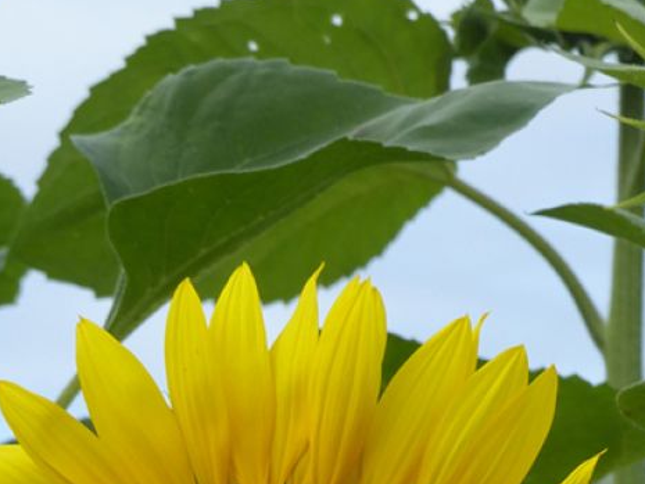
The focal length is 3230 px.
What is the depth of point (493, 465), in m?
0.64
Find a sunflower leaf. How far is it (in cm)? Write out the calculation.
Location: (271, 160)
Edge pixels: (108, 207), (569, 88)
Size in the image = sqrt((569 - 108)**2 + (207 - 88)**2) = 476 px
Physical size ~ 10.8 cm
Distance from the camera = focal length * physical size / size in the image = 3230 * 10.8 / 476 = 73.3 cm
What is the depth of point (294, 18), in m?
0.90
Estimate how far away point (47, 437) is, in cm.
65.3
